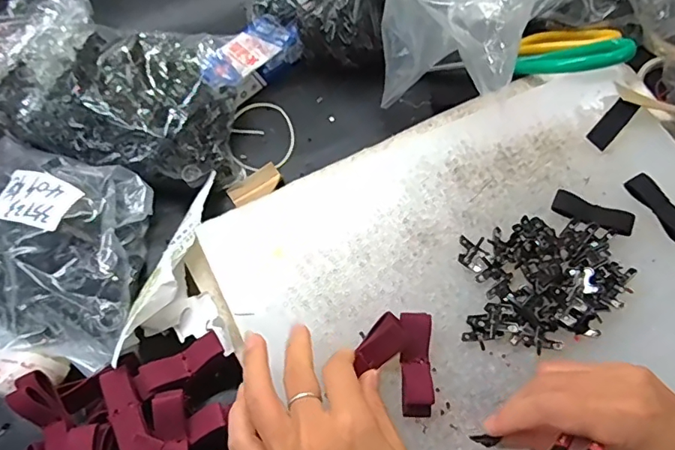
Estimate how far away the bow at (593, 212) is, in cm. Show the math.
Edge pixels: (553, 199), (633, 227)
Actual size ≈ 6.1 cm
Size in pixels = √((633 - 553)² + (227 - 199)²) = 85 px
Focal length ≈ 500 px
Depth = focal length · actual size / size in pixels = 500 · 6.1 / 85 = 35.9 cm
